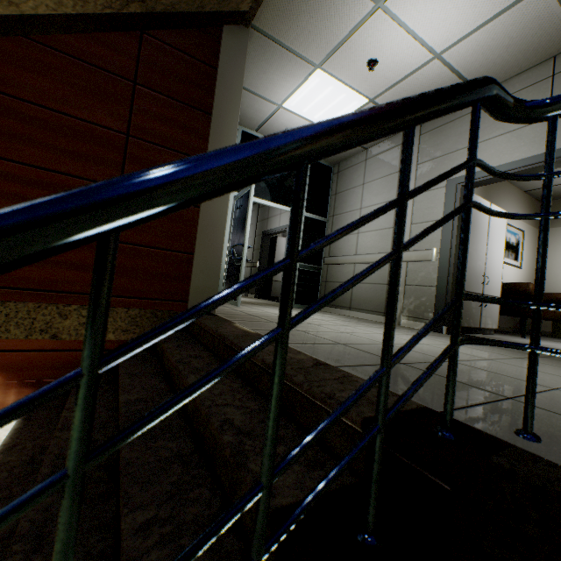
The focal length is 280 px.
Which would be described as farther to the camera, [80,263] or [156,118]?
[156,118]

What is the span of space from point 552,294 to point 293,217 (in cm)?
807

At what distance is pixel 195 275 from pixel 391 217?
3544 mm

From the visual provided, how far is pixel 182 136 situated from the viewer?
9.39ft

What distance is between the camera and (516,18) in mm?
2797

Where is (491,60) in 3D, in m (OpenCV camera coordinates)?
(2.47, -2.58, 3.29)

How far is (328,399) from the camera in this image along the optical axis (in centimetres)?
91

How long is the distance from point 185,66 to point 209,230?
1.66 meters

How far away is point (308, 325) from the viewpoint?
293 cm

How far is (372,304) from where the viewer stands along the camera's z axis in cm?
497

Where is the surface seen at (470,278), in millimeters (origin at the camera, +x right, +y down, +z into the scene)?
(2875, -33, 4250)

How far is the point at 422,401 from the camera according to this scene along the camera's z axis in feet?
3.24

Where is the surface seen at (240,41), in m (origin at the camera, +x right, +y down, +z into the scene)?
(-0.44, -2.65, 3.11)

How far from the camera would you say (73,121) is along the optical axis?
2410mm

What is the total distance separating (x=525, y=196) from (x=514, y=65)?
456 centimetres

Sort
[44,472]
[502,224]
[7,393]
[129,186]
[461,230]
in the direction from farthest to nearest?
[502,224], [7,393], [44,472], [461,230], [129,186]

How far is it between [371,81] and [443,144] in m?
1.42

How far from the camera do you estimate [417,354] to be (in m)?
1.93

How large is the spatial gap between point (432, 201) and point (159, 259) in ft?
12.8

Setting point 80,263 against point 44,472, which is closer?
point 44,472

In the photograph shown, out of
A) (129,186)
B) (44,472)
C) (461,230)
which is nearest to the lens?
(129,186)

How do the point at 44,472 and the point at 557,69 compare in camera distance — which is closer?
the point at 44,472

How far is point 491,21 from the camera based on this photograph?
2859 mm
